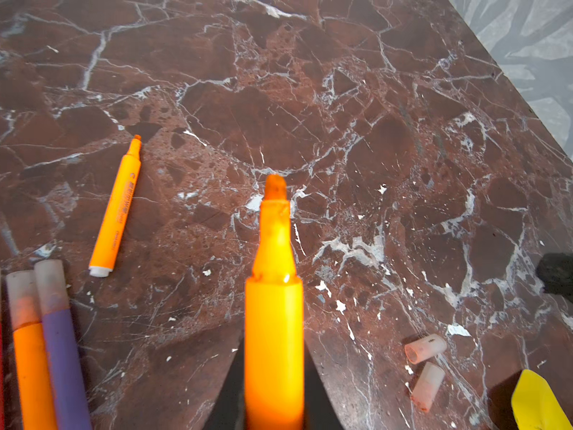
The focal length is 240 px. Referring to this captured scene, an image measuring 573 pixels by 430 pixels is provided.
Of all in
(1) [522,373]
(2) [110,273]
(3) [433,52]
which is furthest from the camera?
(3) [433,52]

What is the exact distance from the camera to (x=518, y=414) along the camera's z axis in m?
0.223

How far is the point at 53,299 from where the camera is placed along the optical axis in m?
0.161

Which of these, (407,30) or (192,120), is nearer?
(192,120)

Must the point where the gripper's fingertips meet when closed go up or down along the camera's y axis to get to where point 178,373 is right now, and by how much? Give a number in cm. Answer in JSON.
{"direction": "down", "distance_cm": 6.1}

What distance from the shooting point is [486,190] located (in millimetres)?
349

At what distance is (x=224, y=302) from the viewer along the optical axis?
20.3cm

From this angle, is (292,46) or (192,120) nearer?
(192,120)

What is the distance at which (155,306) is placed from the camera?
0.613ft

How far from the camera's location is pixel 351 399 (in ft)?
0.676

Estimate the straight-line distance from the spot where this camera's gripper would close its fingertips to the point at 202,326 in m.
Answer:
0.121

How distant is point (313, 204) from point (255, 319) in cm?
20.7

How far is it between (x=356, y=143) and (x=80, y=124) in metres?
0.298

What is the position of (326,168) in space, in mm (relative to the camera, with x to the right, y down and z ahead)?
(45, -51, 283)

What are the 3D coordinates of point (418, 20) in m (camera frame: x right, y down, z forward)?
(0.248, -0.343, 0.466)

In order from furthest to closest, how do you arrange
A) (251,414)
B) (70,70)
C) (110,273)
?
(70,70), (110,273), (251,414)

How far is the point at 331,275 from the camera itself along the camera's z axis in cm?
23.9

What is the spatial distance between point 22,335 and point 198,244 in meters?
0.123

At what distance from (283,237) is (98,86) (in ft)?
0.950

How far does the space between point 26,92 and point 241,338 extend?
290 millimetres

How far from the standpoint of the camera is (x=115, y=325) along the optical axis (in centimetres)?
17.5

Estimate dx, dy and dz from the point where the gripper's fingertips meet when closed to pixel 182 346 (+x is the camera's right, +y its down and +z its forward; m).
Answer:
(-0.076, 0.045, 0.089)

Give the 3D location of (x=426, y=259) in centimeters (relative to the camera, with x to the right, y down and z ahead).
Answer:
(15.6, 4.7, 27.9)

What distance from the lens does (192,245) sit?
8.31 inches

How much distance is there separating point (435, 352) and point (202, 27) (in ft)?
1.406

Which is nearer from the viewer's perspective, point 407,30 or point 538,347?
point 538,347

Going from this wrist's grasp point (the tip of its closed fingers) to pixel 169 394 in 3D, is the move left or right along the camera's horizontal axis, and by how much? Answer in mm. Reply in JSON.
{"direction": "left", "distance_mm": 80}
